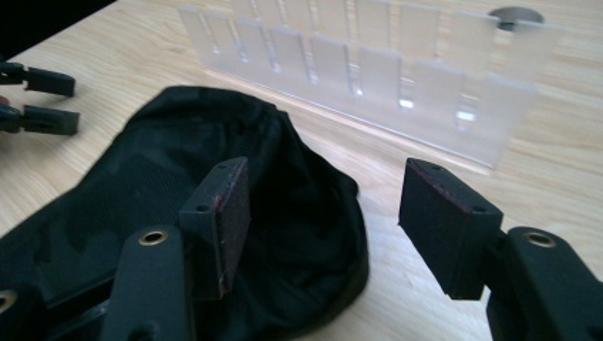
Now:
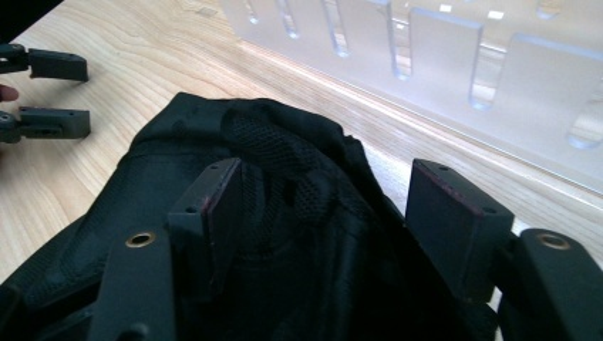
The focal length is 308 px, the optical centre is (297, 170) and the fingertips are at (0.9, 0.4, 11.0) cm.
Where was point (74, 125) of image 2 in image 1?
[66, 123]
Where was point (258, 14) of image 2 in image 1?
[220, 48]
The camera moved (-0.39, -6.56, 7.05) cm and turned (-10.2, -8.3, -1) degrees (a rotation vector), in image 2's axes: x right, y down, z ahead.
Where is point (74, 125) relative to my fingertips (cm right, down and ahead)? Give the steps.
In image 1: (66, 123)
Lens distortion: small
Without the rotation = (66, 123) rotated by (10.2, 8.3, 1) degrees = (123, 68)
Parallax in y = 68 - 125 = -57 px
Pixels from centre = 68 - 170 = -102 px
Depth = (focal length · move down - pixels from centre · move ahead) / parallax = (308 · (-6.56) - (-102) · 7.05) / (-57) = (-2020.48 - (-719.1)) / (-57) = -1301.38 / (-57) = 22.8 cm
Right of the camera ≈ -16.7 cm
Down from the camera ≈ -3.4 cm
Offset = (right, down, depth) - fingertips = (-16.7, -3.4, 22.8) - (0.9, 0.4, 11.0) = (-17.6, -3.8, 11.8) cm
Between the fingers? no
